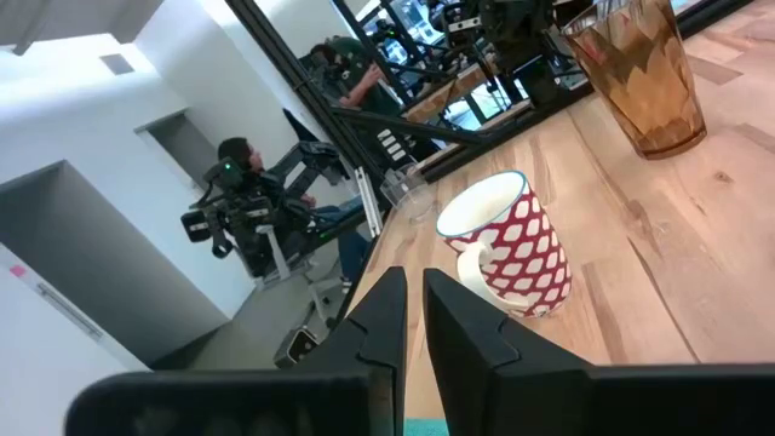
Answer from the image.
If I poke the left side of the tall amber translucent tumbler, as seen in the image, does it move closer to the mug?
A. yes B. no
B
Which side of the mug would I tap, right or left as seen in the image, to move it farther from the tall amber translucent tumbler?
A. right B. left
A
